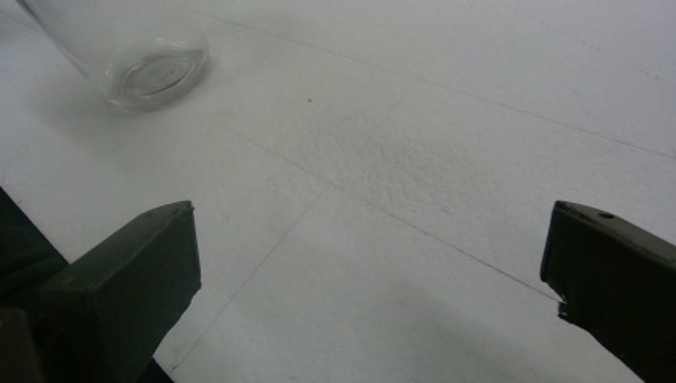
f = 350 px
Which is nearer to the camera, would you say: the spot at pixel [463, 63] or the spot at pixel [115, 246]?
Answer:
spot at pixel [115, 246]
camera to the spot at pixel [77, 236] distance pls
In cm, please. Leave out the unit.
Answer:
18.4
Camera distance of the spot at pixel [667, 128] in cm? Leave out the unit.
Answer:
17.2
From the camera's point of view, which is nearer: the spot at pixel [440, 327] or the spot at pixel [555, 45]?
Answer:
spot at pixel [440, 327]
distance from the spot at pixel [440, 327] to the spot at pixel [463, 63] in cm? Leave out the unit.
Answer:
16.5
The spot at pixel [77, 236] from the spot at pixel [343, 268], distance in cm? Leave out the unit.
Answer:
14.6
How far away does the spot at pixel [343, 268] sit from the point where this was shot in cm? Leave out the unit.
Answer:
15.5
